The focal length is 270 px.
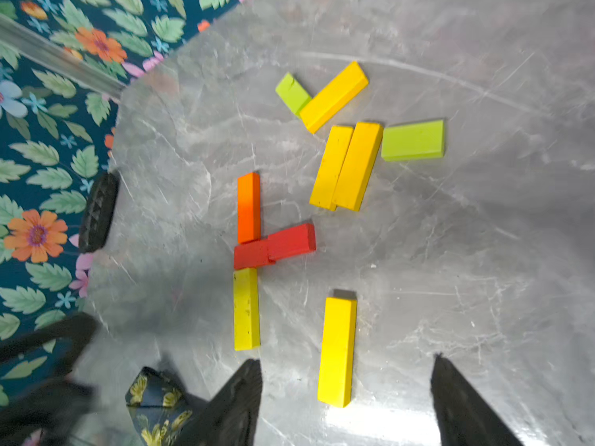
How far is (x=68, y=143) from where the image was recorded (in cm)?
71.6

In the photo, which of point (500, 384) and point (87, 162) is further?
point (87, 162)

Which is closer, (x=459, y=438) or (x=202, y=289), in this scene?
(x=459, y=438)

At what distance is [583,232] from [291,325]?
0.279m

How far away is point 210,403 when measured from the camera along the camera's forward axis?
0.083 meters

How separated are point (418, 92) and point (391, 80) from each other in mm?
37

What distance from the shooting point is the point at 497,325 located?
0.192 meters

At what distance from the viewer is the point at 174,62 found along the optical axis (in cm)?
61.0

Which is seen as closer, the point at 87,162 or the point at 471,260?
the point at 471,260

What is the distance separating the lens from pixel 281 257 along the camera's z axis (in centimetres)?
32.3

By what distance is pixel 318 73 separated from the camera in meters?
0.357

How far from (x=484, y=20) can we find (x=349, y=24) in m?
0.163

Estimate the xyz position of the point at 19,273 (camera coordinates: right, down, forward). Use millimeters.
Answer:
(-562, 97, 642)

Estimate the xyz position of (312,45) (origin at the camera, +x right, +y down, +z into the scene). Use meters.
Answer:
(0.024, -0.231, 0.372)

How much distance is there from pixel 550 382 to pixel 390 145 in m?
0.222

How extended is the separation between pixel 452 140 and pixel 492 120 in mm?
36

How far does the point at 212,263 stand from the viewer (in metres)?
0.415

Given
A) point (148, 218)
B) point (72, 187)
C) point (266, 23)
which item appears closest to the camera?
point (266, 23)

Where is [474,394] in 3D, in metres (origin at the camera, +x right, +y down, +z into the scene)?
(0.050, 0.045, 0.069)

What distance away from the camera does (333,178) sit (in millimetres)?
295

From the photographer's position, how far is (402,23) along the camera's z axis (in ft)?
0.960

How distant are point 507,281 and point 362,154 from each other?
0.171m

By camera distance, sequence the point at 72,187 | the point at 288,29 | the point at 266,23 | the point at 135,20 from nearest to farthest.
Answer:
the point at 288,29 < the point at 266,23 < the point at 135,20 < the point at 72,187
